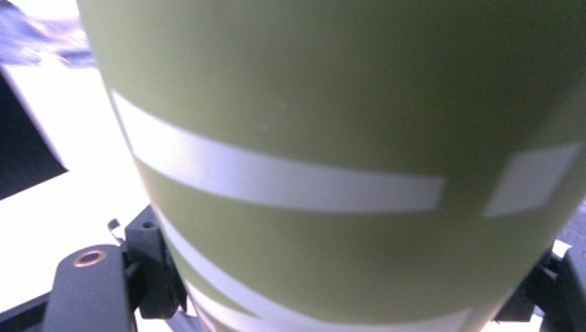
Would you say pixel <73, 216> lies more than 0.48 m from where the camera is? nope
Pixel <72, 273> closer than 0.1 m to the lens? yep
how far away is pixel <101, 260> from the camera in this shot approx. 0.066 m
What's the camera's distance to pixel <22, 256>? approx. 0.328 m
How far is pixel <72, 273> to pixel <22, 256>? approx. 0.374 m
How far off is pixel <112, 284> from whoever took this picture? approx. 0.060 m
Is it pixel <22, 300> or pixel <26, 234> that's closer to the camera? pixel <22, 300>
